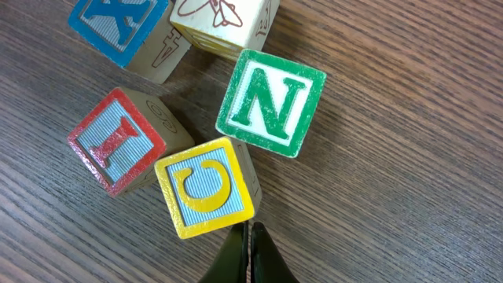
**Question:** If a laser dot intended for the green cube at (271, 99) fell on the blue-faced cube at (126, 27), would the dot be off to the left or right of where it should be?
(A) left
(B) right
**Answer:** (A) left

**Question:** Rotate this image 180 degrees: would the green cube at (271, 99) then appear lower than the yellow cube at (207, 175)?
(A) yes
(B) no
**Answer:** (A) yes

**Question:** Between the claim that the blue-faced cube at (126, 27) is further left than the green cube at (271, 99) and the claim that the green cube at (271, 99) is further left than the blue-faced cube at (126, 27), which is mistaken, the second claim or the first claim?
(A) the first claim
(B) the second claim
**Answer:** (B) the second claim

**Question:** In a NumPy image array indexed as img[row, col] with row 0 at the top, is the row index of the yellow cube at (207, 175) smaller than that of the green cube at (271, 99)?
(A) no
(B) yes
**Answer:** (A) no

